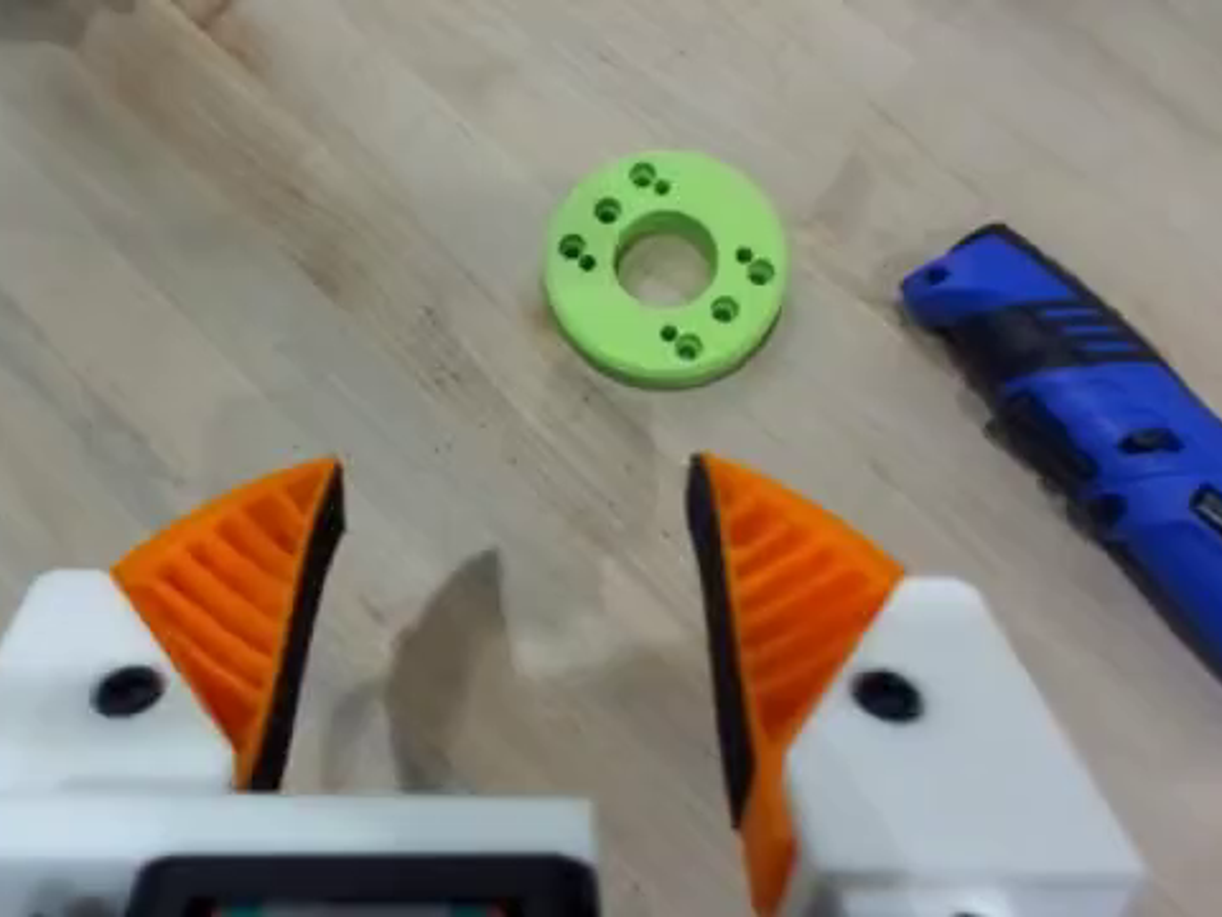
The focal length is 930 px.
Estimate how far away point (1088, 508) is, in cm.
31.3
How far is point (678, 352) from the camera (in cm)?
34.4
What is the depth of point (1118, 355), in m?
0.302
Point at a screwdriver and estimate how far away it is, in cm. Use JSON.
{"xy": [1113, 459], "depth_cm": 29.8}
